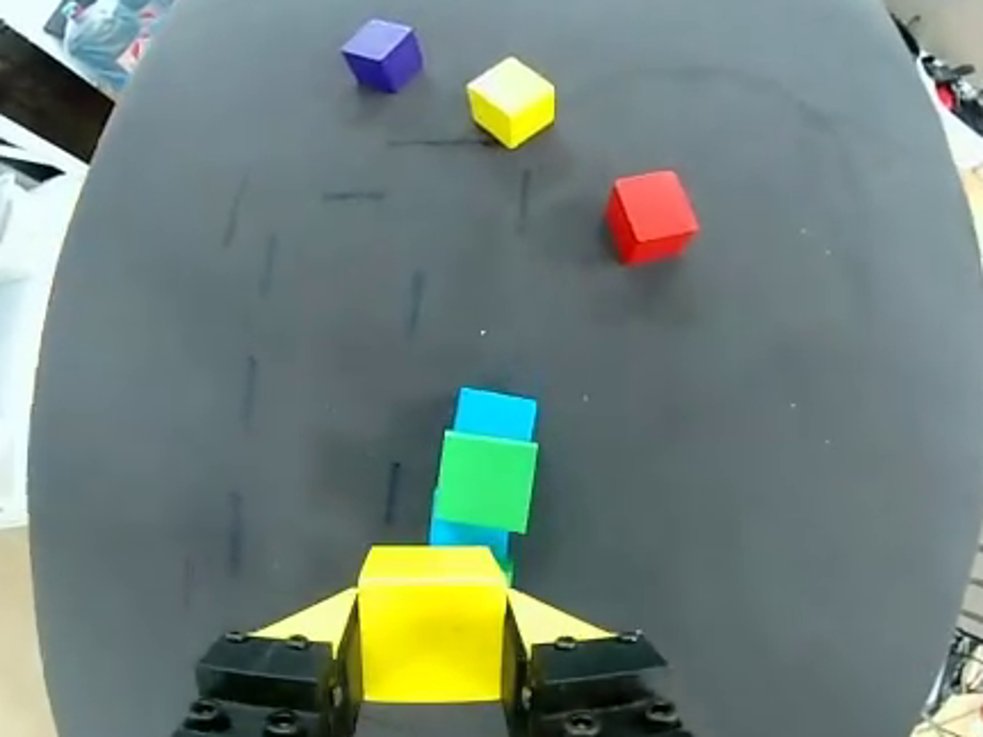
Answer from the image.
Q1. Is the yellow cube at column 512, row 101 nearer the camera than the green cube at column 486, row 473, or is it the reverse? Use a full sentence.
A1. In the comparison between the yellow cube at column 512, row 101 and the green cube at column 486, row 473, the closer to the camera is the green cube.

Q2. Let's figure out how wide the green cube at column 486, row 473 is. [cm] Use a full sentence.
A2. The width across the green cube at column 486, row 473 works out to 3.0 cm.

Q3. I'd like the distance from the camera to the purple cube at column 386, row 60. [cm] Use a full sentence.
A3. The distance from the camera to the purple cube at column 386, row 60 is 20.4 cm.

